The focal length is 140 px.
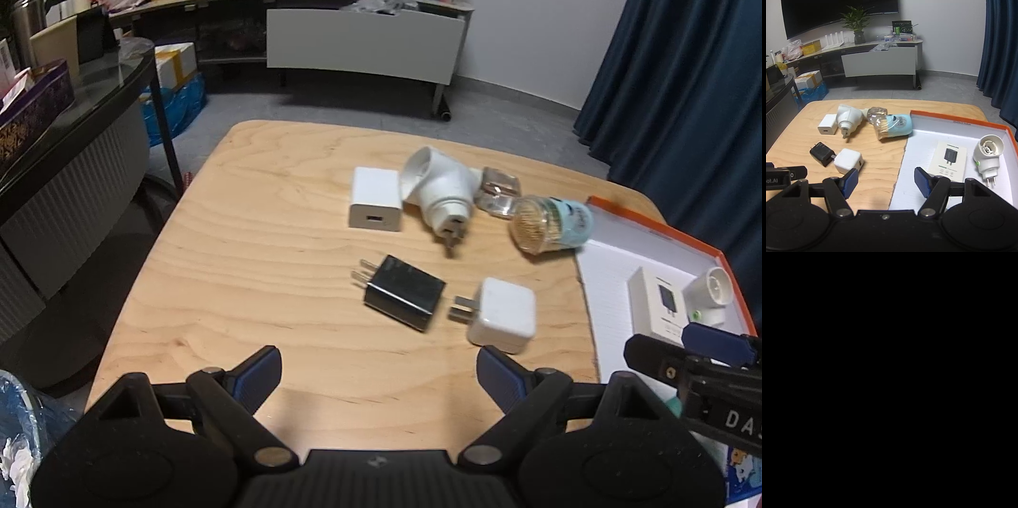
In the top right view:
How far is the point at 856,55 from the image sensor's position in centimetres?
104.2

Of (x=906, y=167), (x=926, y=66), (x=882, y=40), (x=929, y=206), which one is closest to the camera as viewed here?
(x=929, y=206)

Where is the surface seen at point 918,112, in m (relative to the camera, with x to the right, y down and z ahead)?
(0.054, -0.027, 0.292)

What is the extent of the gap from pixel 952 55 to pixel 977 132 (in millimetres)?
1443

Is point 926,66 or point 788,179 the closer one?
point 788,179

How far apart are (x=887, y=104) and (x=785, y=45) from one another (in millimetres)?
1977

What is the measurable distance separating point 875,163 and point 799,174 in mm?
137

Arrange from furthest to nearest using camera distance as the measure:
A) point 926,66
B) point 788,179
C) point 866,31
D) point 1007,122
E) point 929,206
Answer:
1. point 926,66
2. point 866,31
3. point 1007,122
4. point 788,179
5. point 929,206

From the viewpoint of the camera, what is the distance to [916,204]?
0.192 metres

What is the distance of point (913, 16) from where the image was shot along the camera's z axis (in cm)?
114.5

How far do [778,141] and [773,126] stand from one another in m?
0.281

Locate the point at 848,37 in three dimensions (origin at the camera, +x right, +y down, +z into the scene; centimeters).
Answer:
(-46.1, -97.2, 130.7)

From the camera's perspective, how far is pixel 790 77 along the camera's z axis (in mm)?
625

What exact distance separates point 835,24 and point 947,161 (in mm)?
1678

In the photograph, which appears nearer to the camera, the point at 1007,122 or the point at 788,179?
the point at 788,179

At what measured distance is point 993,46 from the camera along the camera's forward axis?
3.046ft

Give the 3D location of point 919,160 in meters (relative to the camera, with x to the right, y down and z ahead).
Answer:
(0.050, 0.062, 0.255)

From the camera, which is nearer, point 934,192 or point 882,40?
point 934,192

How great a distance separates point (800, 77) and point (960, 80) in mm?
1690

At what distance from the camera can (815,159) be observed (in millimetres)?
261

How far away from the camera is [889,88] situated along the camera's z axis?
1.338 m

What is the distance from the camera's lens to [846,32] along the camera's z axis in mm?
1265

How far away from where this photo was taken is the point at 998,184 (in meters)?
0.197
